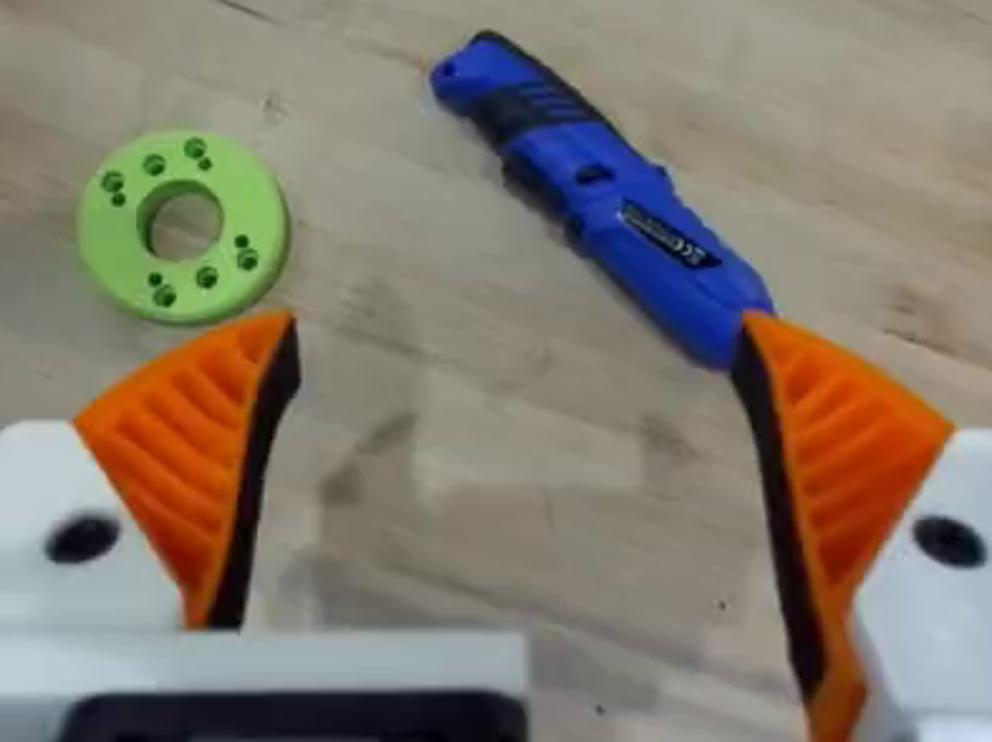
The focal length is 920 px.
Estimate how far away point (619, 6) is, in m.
0.478
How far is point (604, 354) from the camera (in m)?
0.439
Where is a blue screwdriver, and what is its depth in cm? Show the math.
Location: (602, 203)
Edge pixels: (568, 233), (642, 156)
Span in the image = sqrt((642 - 568)^2 + (233 - 156)^2) = 107 px
Physical span: about 4.8 cm
Distance from the camera = focal length * physical span / span in the image = 920 * 4.8 / 107 = 41.3 cm
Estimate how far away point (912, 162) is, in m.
0.479
